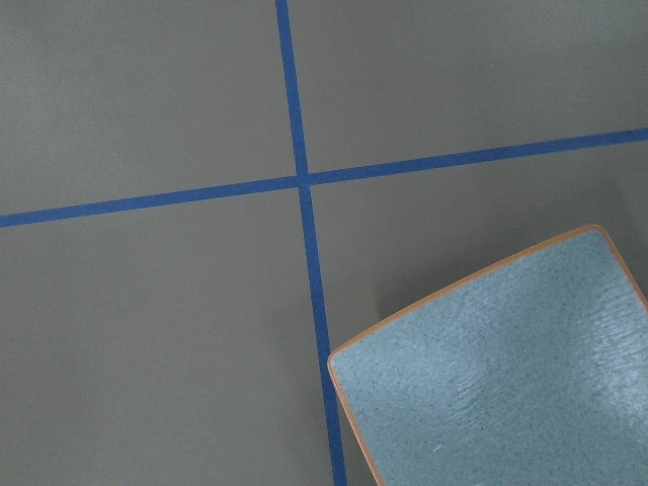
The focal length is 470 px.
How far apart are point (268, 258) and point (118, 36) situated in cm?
23.9

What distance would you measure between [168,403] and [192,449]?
0.04 metres

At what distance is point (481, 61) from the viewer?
1.294ft

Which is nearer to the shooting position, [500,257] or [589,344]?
[589,344]

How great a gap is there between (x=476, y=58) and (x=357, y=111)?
4.30 inches

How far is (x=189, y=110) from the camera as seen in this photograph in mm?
403

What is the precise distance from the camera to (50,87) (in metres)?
0.41

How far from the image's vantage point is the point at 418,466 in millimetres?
309

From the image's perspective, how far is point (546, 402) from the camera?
1.029ft

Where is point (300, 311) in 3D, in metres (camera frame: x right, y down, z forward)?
(-0.019, 0.054, 0.380)

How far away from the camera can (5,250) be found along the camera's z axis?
0.40 metres

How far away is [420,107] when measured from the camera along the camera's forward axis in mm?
393

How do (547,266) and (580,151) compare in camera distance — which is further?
(580,151)

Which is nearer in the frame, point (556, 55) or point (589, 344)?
point (589, 344)

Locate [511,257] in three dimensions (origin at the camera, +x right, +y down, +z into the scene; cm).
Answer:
(12.6, 0.9, 31.5)

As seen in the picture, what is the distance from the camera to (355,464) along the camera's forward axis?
36.7cm

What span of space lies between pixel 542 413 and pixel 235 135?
31.4cm

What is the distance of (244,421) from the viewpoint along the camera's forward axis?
0.37 m

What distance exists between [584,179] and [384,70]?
187mm

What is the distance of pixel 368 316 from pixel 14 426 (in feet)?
0.99

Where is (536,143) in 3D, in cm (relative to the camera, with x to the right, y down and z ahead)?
(17.3, -8.3, 38.4)
